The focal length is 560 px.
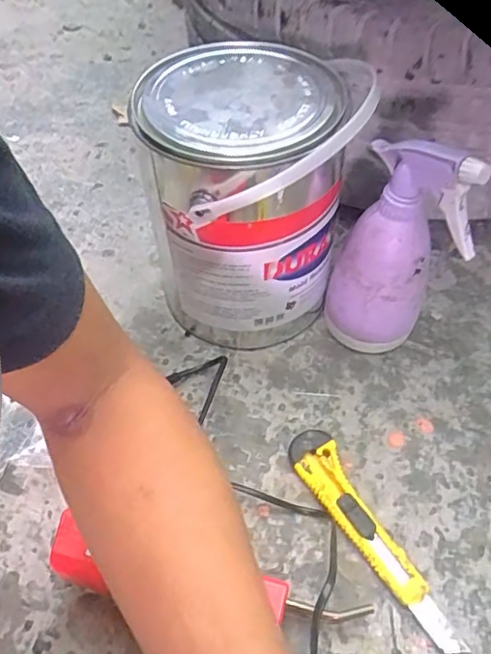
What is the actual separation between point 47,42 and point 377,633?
0.982 metres

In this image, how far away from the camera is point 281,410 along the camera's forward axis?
0.496m

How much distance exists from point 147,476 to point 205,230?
0.209m

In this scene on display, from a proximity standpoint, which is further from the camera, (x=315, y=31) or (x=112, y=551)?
(x=315, y=31)

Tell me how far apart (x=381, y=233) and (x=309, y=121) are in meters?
0.103

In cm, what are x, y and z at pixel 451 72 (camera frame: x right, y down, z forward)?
(18.3, -22.6, 49.8)

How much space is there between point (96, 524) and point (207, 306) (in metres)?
0.245

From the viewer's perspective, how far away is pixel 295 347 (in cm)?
53.4

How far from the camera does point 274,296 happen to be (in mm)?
474

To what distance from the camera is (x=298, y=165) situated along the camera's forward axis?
0.360 m

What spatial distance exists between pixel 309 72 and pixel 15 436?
380 millimetres

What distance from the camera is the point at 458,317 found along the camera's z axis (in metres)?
0.558

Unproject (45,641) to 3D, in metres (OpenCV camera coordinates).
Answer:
(-0.138, 0.218, 0.390)

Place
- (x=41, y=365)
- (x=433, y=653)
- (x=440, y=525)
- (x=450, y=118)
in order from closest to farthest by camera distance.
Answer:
(x=41, y=365)
(x=433, y=653)
(x=440, y=525)
(x=450, y=118)

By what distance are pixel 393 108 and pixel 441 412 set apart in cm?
28.2

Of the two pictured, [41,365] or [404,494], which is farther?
[404,494]

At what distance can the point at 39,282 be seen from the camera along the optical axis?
0.718 feet

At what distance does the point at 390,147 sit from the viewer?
0.415m

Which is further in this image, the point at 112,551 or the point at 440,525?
the point at 440,525

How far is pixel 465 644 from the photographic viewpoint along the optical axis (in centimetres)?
38.0

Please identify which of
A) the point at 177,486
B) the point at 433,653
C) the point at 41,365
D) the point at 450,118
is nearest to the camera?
the point at 41,365

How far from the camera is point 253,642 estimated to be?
0.245m

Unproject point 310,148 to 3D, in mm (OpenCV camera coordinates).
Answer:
(44, -121, 380)
